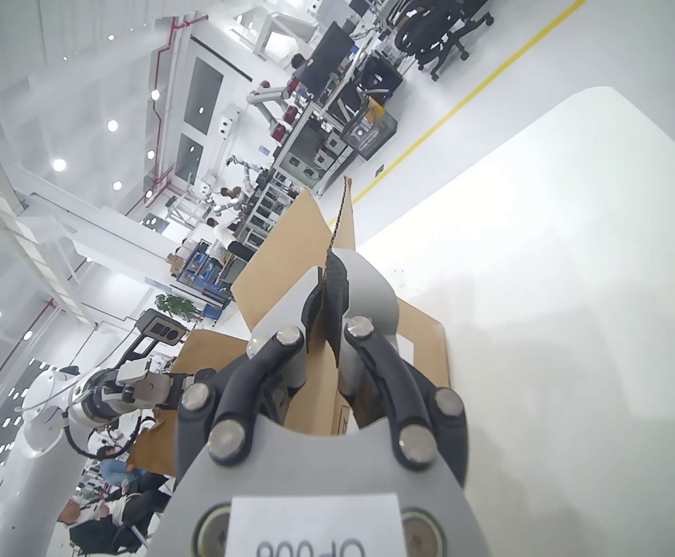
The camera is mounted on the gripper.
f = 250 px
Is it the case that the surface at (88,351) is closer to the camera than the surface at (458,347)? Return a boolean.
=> false
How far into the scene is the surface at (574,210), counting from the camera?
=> 0.25 m
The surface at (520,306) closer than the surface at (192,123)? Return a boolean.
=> true
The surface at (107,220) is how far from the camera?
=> 4.22 m
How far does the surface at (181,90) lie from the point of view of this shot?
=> 4.77 m
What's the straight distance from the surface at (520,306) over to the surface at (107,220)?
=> 5.61 m
